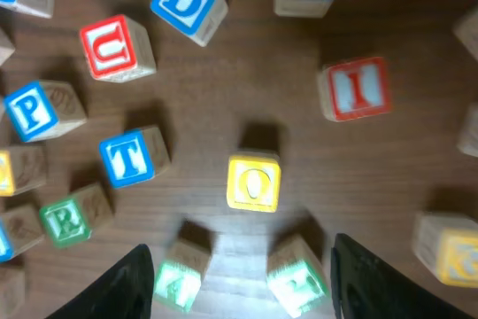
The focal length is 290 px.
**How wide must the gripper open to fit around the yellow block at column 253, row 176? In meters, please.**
Around 0.030 m

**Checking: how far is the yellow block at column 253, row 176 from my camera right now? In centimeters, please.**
Around 16.9 cm

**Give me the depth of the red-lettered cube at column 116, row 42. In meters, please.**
Around 0.166 m

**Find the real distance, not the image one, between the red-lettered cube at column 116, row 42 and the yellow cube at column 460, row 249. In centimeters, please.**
Around 23.0 cm

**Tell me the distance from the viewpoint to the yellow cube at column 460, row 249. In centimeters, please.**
Around 16.1 cm

